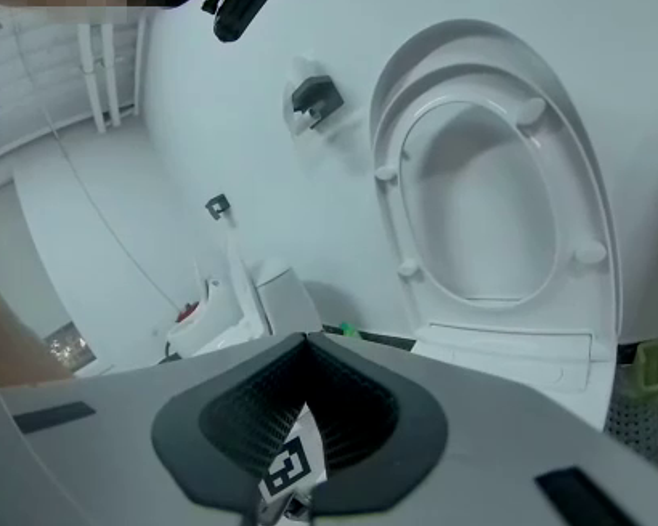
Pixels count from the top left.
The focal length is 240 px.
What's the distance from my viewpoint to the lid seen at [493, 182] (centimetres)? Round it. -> around 32 centimetres
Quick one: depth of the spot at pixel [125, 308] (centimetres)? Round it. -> around 180 centimetres
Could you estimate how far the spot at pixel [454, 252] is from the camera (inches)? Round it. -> around 16 inches
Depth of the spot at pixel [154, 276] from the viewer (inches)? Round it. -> around 77 inches
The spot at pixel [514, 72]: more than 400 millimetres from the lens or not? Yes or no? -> no
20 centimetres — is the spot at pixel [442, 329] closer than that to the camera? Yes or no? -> no
